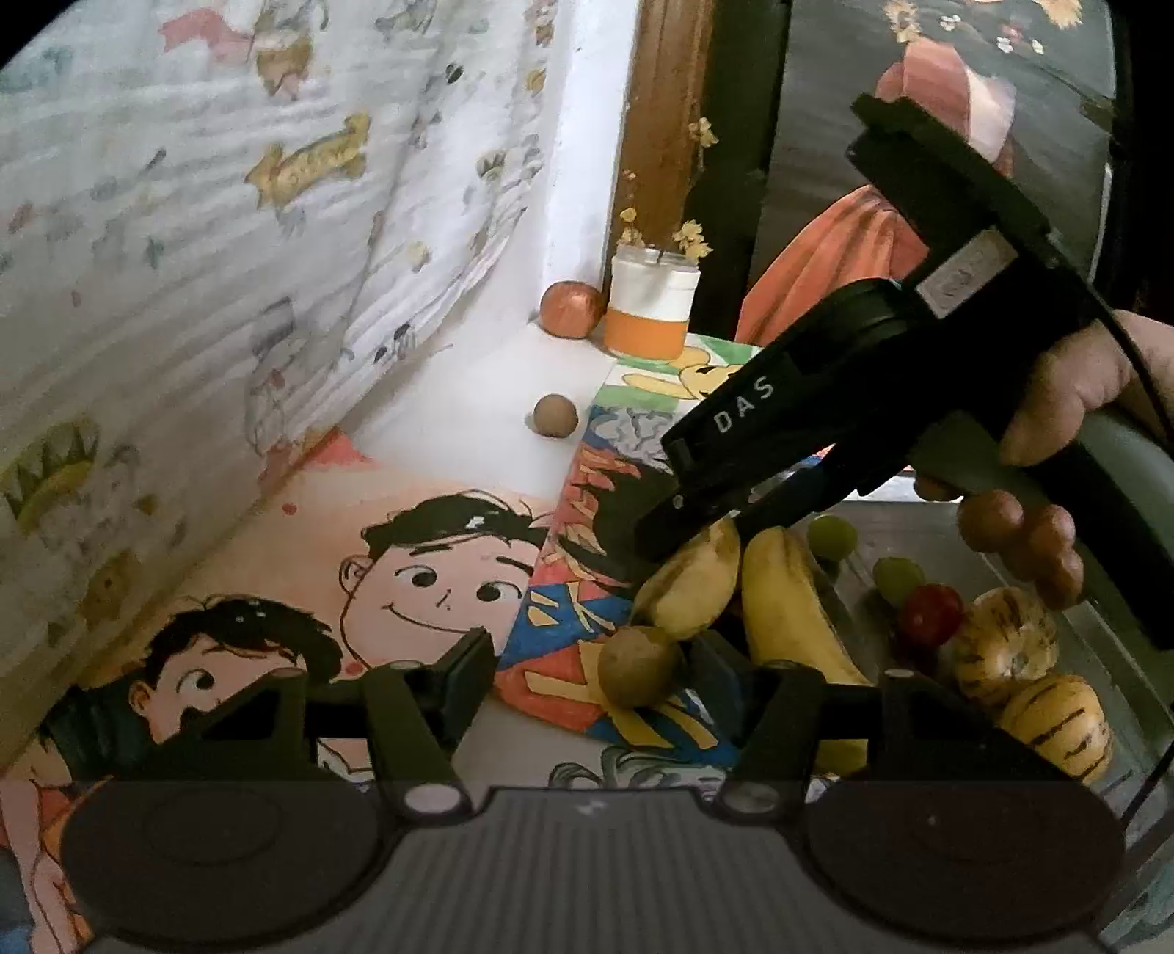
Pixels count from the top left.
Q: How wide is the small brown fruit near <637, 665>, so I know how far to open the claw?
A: 2.6 cm
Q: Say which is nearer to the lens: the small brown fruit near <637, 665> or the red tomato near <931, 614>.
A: the small brown fruit
